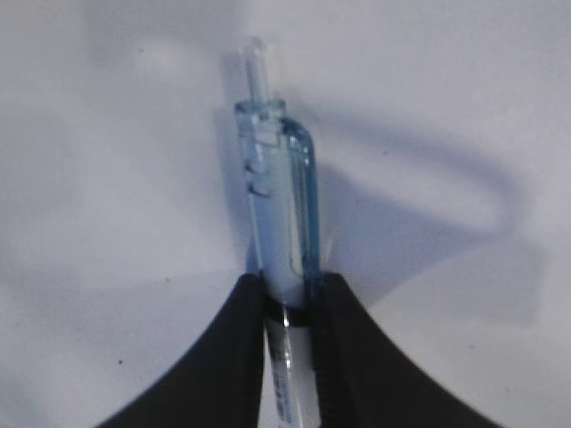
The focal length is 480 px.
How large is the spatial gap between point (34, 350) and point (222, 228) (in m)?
0.07

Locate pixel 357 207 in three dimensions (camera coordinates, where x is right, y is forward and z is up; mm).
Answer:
(17, 111, 1)

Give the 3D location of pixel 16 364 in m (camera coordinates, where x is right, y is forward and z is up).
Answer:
(-0.078, 0.145, -0.043)

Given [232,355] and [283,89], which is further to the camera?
[283,89]

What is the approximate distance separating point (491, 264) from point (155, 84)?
0.284ft

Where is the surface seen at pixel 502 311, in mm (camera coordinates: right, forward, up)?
(52, 117, -23)

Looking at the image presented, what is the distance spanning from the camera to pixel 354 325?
0.09 m

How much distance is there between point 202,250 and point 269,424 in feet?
0.18

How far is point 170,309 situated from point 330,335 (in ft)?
0.17

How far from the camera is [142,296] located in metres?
0.13

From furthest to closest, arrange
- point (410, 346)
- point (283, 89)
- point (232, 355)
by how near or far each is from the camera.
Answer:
point (410, 346)
point (283, 89)
point (232, 355)

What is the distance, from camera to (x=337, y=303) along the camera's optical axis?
10.0cm

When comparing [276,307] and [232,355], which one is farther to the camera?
[276,307]

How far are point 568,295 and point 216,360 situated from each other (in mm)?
83

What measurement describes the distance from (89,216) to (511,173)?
99 millimetres

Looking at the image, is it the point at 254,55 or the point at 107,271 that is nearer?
the point at 254,55

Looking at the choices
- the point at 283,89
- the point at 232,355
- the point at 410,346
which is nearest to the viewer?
the point at 232,355

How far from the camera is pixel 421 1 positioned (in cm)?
9.3

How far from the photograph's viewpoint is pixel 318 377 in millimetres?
117

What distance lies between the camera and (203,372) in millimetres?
78

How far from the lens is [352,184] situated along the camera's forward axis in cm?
10.9

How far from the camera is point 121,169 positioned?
0.380 ft

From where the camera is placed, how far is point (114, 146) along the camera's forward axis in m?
0.11
